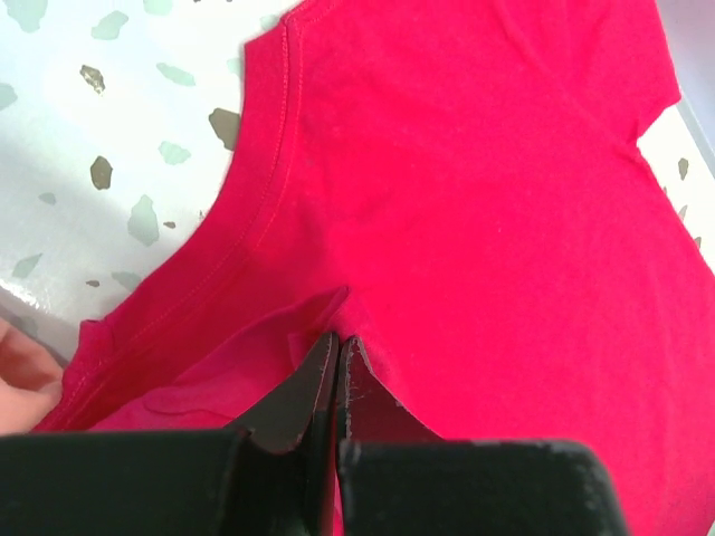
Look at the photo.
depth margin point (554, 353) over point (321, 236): 3.9 inches
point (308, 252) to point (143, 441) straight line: 7.9 inches
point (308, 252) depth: 9.1 inches
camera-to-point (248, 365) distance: 9.0 inches
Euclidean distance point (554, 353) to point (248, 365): 9.1 inches
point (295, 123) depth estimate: 8.6 inches
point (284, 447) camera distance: 2.5 inches
